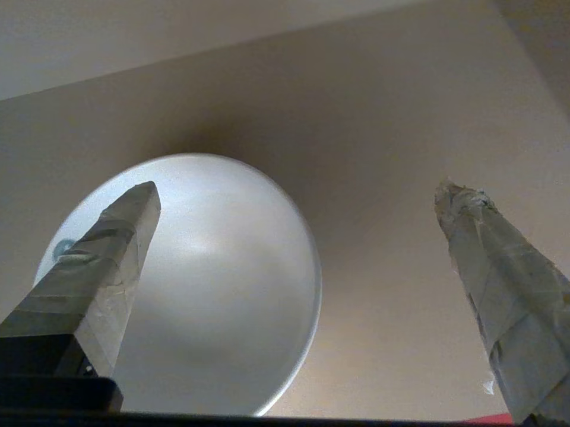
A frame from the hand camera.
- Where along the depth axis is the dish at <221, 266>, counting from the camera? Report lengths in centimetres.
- approx. 19.7 cm
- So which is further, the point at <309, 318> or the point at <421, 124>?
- the point at <421, 124>
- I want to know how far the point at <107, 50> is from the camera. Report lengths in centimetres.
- approx. 26.6 cm
